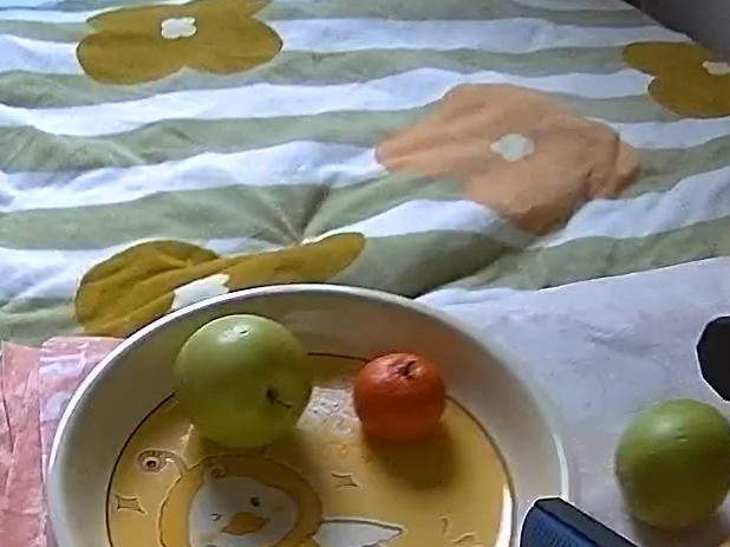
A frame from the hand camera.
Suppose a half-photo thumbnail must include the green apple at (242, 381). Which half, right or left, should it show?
left

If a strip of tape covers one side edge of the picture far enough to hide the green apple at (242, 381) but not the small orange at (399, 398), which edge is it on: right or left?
left

